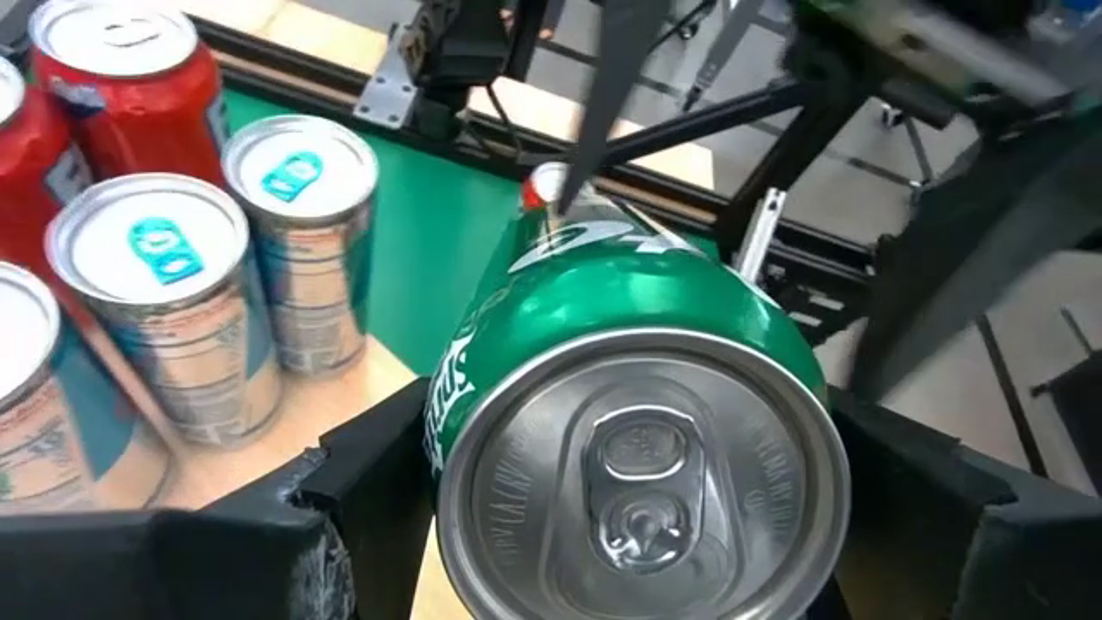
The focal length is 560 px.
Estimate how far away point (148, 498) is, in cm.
23.3
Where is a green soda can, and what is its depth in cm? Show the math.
Pixel: (632, 445)
Opposite edges: (431, 391), (823, 391)
Apparent size = 823 - 431 = 392 px
Physical size: about 5.5 cm
Distance = focal length * physical size / apparent size = 560 * 5.5 / 392 = 7.9 cm
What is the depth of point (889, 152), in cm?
264.7
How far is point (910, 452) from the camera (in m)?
0.072
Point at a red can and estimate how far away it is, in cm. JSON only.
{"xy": [121, 57], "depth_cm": 22.0}
